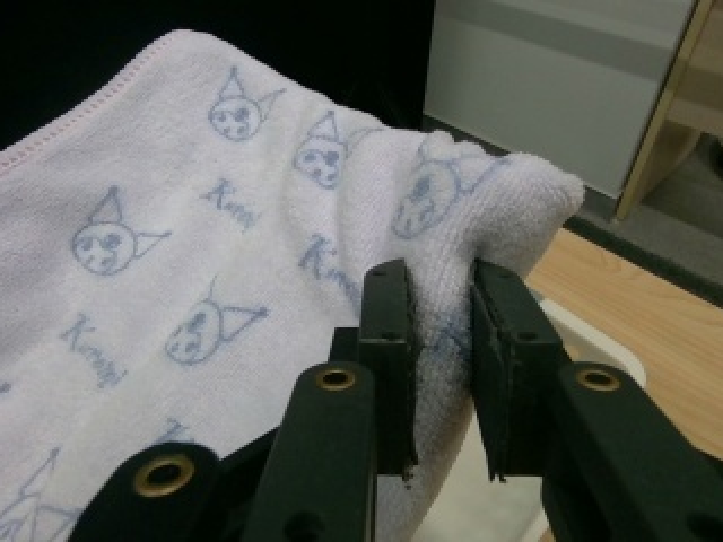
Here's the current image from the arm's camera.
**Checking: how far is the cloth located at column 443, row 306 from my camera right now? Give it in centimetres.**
9.3

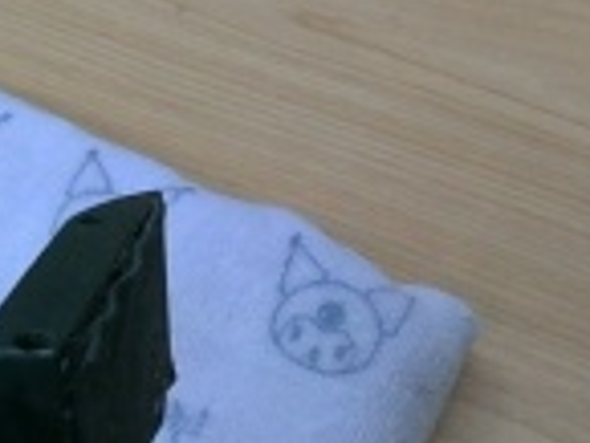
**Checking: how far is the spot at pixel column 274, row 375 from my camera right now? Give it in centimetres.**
16.2

